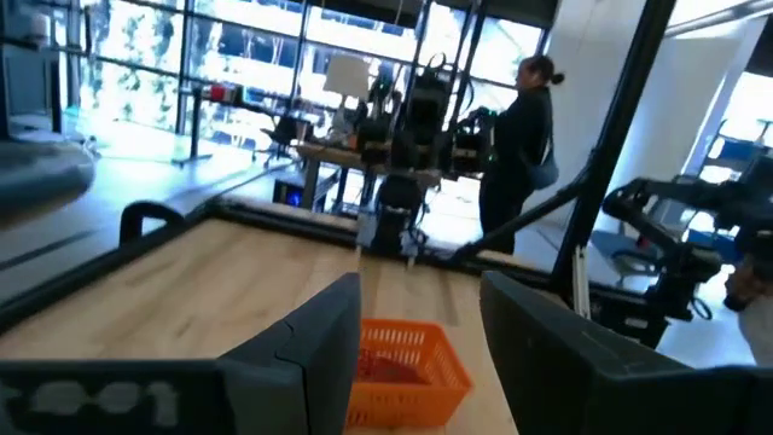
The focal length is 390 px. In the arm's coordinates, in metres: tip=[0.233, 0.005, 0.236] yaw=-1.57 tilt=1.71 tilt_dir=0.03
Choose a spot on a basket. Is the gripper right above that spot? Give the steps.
Basket: pixel (388, 405)
Where the gripper would land: below the picture
Error right in the picture ≈ 0.031 m
Error up in the picture ≈ 0.214 m
Picture right, in the arm's axes = (cos(yaw), sin(yaw)) = (cos(-1.57), sin(-1.57)) = (0.001, -1.000)
Picture up, in the arm's axes = (-sin(yaw), cos(yaw)) = (1.000, 0.001)
Move = error right * picture right + error up * picture up = 0.031 * (0.001, -1.000) + 0.214 * (1.000, 0.001) = (0.214, -0.031) m
New position = tip + move = (0.233, 0.005) + (0.214, -0.031) = (0.447, -0.026) m
Distance to move = sqrt(0.214^2 + (-0.031)^2) = 0.216 m
Lined up (within 0.02 m)? 0.216 >= 0.02, so no
